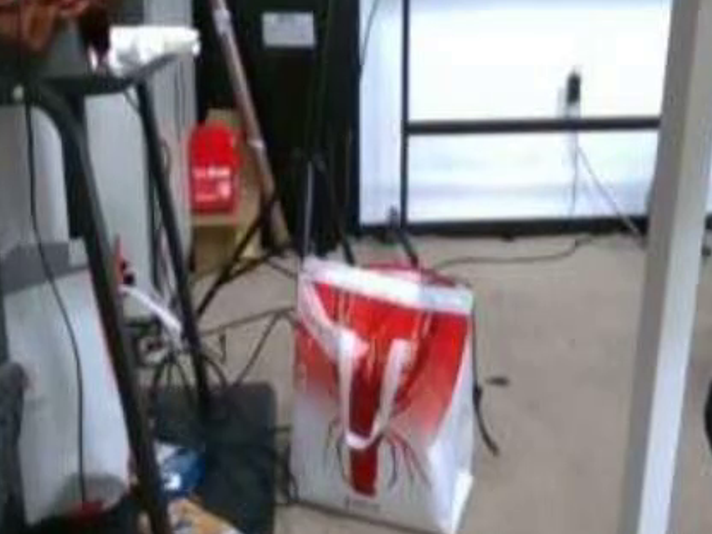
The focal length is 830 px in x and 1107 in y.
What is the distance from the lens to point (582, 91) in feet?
10.179

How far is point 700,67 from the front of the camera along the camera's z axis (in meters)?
0.764

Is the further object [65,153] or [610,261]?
[610,261]

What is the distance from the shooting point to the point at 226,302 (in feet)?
7.768

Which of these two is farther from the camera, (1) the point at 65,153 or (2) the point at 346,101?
(2) the point at 346,101

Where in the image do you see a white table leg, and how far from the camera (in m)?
[658, 387], 0.798 m

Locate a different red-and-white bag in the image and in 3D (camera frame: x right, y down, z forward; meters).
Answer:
(384,411), at (0.040, 0.177, 1.337)

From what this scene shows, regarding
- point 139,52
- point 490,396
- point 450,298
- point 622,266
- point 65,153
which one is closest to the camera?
point 65,153

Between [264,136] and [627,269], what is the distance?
125.0 cm

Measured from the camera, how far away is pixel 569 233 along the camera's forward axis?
3.144 m

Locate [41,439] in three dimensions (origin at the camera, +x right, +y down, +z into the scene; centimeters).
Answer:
(-43.4, 17.8, 109.8)

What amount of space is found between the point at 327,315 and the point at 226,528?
33.4cm

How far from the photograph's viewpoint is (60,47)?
0.984 m

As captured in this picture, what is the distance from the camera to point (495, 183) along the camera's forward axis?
309.6 cm

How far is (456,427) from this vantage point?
4.557 ft

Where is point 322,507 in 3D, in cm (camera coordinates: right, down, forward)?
(-6.3, 31.8, 143.7)

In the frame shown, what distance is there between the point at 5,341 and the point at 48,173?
442mm

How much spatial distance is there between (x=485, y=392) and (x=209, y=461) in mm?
744

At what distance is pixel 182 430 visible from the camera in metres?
1.468
